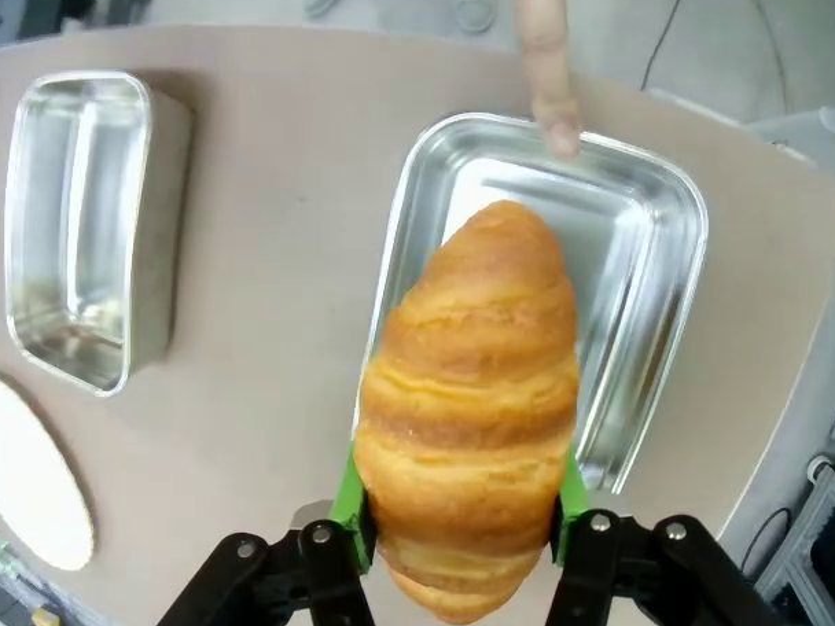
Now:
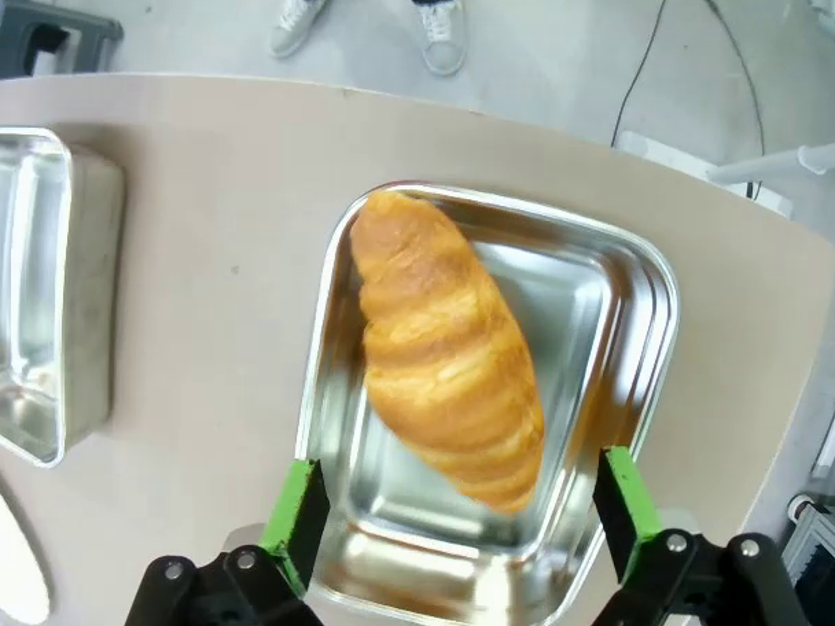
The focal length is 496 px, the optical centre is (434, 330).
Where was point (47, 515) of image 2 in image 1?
[97, 452]
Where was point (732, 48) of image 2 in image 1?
[758, 10]
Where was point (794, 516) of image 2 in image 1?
[812, 477]
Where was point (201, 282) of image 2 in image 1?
[267, 212]
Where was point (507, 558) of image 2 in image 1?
hidden
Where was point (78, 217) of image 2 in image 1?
[152, 153]
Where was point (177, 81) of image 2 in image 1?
[241, 30]
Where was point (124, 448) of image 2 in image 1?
[183, 376]
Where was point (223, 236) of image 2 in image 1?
[289, 170]
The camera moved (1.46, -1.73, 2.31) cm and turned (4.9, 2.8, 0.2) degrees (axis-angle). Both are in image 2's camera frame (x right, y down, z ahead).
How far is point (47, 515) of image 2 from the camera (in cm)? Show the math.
In image 1: (97, 452)
Lens distortion: too large to triangulate
Depth ≈ 28.9 cm
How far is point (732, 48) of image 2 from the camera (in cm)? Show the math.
In image 1: (758, 10)
Lens distortion: too large to triangulate
Depth ≈ 88.9 cm
